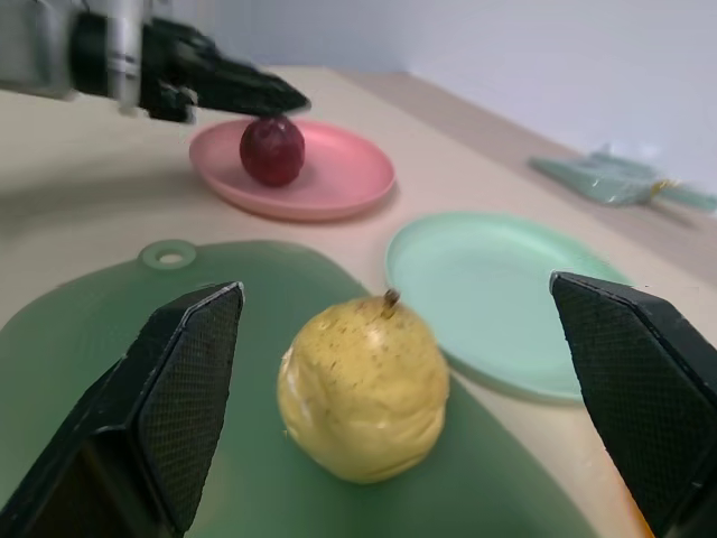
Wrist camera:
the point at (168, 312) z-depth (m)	0.076
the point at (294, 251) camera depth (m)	0.330
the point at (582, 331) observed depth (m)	0.089
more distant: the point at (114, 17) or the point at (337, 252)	point at (337, 252)
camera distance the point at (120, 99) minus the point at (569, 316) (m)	0.175
